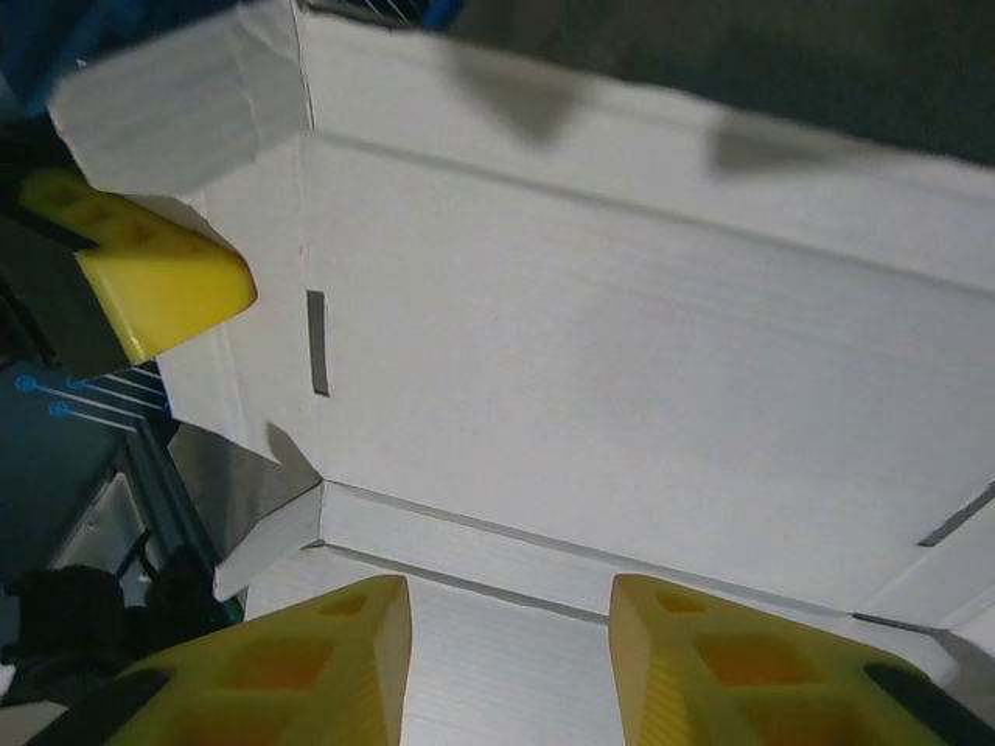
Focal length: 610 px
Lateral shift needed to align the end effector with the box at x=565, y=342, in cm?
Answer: I need to move sideways to line up with the box at x=565, y=342, and the move is 1.6 cm right.
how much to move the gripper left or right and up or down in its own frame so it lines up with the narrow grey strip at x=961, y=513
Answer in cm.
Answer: To line the gripper up with the narrow grey strip at x=961, y=513 in its own frame, it should move 13.5 cm right and 4.3 cm down.
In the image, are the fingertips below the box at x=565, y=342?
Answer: Yes.
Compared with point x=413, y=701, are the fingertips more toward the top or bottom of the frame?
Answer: The fingertips are nearer the top of the frame than point x=413, y=701.
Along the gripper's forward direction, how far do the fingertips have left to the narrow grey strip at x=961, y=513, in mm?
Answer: Along where the gripper points, the separation between its tips and the narrow grey strip at x=961, y=513 is 75 mm.
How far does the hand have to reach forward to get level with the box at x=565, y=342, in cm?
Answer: Along the gripper's pointing direction, the box at x=565, y=342 lies ahead of the fingertips by 8.2 cm.
